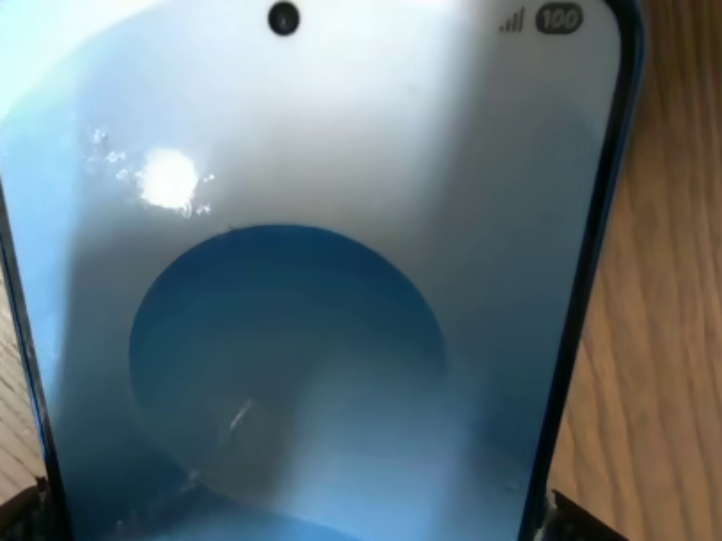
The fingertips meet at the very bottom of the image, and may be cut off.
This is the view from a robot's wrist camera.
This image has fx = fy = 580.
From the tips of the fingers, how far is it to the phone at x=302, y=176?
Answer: Right now, the phone at x=302, y=176 is 57 mm from the gripper tips.
